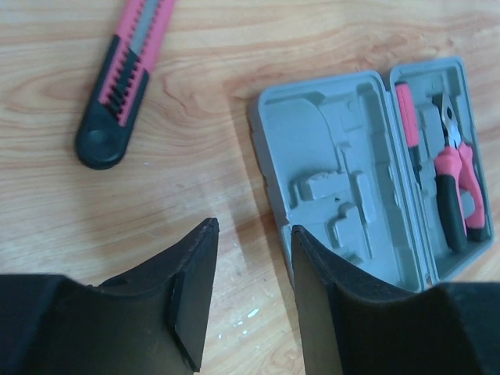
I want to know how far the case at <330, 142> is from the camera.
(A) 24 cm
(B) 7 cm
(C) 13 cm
A
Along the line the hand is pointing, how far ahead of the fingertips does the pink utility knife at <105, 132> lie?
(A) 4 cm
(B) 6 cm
A
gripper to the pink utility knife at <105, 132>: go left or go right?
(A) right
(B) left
B
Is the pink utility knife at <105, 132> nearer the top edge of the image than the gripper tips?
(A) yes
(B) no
A
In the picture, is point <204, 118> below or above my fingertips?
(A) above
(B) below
A
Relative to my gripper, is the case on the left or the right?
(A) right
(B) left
A
